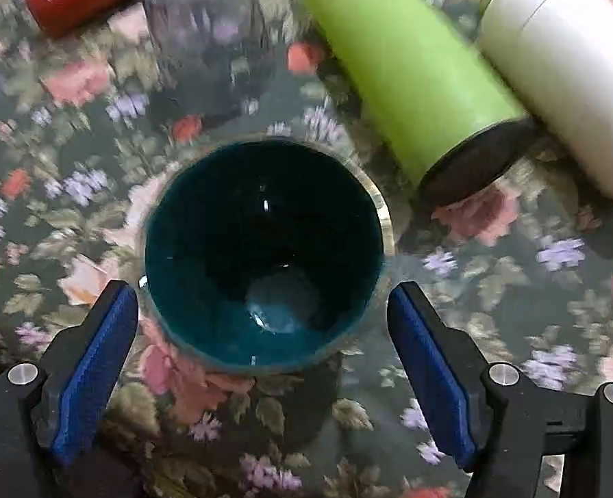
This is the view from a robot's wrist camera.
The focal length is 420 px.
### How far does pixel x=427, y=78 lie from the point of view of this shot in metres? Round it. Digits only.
0.17

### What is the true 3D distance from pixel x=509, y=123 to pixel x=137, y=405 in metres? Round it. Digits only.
0.21

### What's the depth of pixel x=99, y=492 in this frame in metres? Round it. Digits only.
0.30

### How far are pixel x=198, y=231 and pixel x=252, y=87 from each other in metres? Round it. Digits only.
0.13

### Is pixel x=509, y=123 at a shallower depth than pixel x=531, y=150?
yes

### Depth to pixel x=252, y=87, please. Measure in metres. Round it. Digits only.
0.23

